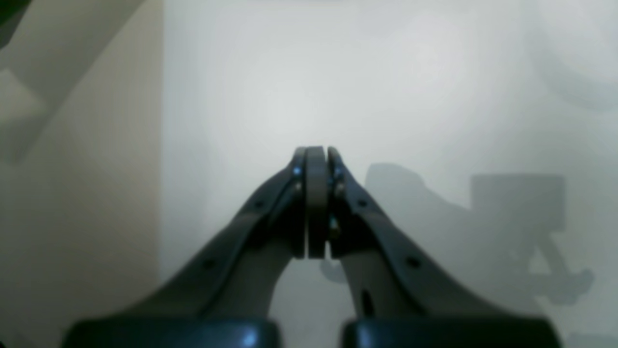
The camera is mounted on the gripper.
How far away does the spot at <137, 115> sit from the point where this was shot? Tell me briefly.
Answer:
Approximately 0.218 m.
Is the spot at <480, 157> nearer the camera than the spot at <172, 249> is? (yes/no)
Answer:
yes
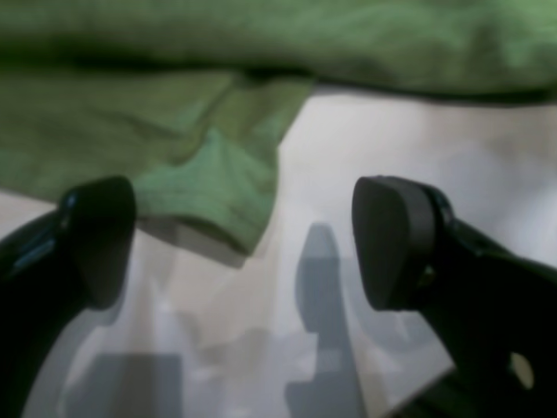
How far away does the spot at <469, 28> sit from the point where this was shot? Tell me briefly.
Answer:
Approximately 0.159 m.
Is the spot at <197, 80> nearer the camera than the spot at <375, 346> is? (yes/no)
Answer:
yes
